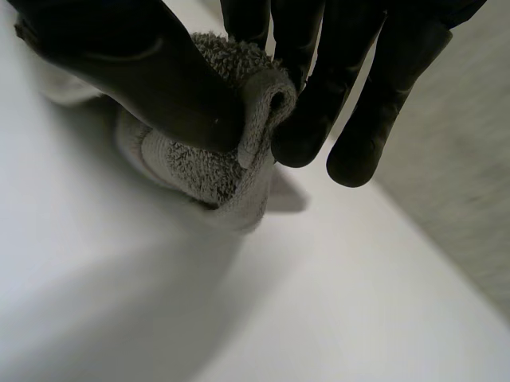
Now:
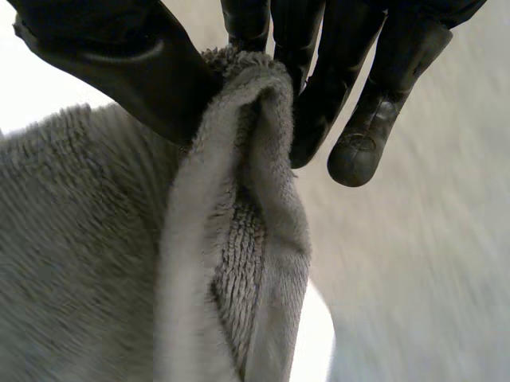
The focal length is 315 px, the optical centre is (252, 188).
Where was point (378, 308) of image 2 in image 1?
out of view
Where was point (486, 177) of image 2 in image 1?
out of view
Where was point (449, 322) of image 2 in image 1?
out of view
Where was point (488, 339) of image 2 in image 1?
out of view
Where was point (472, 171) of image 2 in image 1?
out of view
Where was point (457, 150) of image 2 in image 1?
out of view
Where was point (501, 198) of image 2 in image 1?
out of view
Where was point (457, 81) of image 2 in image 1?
out of view
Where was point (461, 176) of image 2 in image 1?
out of view
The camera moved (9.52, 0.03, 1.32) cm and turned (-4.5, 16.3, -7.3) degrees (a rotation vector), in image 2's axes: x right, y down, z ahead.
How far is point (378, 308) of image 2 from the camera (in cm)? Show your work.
In image 1: out of view, so can't triangulate
Estimated depth ~ 61.9 cm
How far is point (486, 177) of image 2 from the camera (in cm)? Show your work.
In image 1: out of view, so can't triangulate
Estimated depth ~ 51.3 cm
